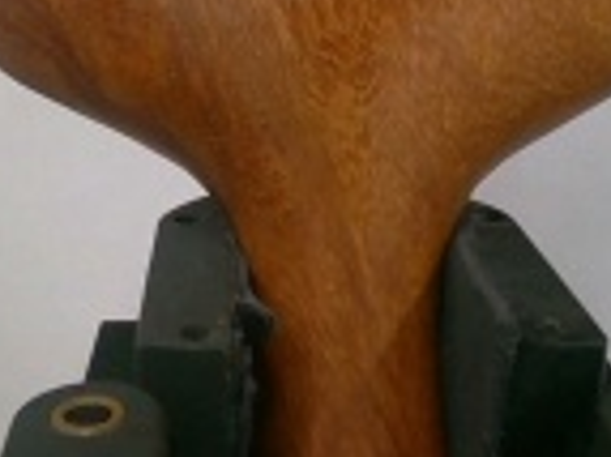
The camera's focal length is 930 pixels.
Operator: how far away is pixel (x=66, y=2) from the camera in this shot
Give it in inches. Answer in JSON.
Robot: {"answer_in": 3.1}
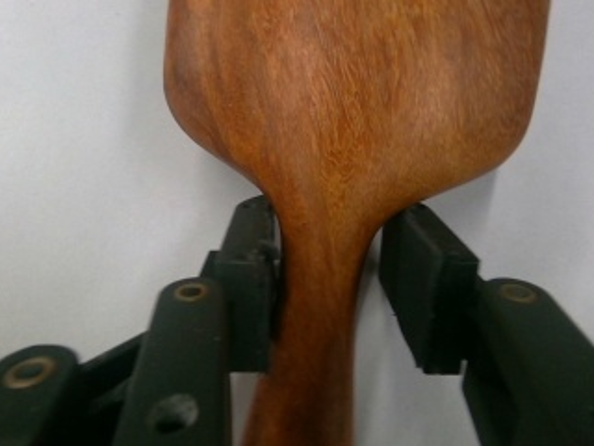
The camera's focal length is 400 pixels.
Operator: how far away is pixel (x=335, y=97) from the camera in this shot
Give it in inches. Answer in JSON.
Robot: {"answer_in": 3.0}
